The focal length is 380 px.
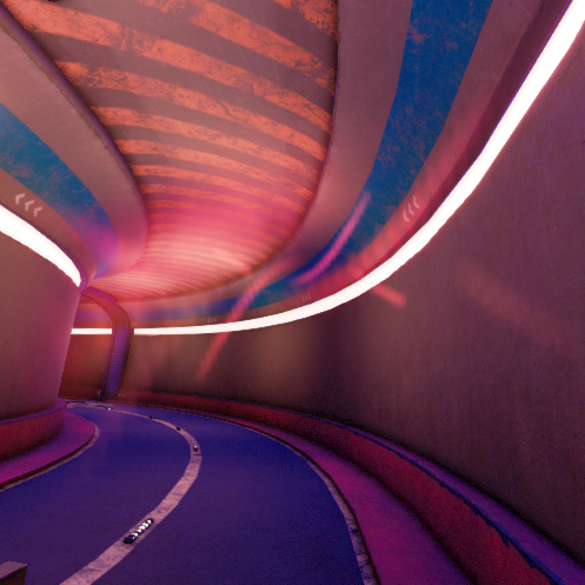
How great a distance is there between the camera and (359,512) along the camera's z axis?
10.2 metres

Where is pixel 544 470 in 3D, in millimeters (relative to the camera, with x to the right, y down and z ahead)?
(3639, 2548, 5561)

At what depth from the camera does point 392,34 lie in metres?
7.72

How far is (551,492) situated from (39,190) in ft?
54.2

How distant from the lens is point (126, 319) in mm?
45894

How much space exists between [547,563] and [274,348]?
86.2 feet

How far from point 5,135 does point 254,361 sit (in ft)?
81.4

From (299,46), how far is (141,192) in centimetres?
1099

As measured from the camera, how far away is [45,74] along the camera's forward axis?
10060 millimetres

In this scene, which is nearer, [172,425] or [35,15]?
[35,15]

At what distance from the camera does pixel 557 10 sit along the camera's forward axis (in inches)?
200

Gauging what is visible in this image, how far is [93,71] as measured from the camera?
10.8m

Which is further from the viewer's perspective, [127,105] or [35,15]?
[127,105]

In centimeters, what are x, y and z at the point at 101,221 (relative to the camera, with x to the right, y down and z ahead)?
(-916, -345, 1800)

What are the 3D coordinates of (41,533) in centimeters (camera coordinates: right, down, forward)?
(-524, 501, 820)

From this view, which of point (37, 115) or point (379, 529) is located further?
point (37, 115)

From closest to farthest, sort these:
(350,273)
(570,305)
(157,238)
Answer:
1. (570,305)
2. (350,273)
3. (157,238)

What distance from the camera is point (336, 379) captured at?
69.6ft

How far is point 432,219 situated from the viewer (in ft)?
39.2

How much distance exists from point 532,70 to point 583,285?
4011mm

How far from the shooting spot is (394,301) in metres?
14.7

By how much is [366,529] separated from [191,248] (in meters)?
21.8

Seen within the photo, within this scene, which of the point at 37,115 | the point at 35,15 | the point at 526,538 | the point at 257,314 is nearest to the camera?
the point at 526,538
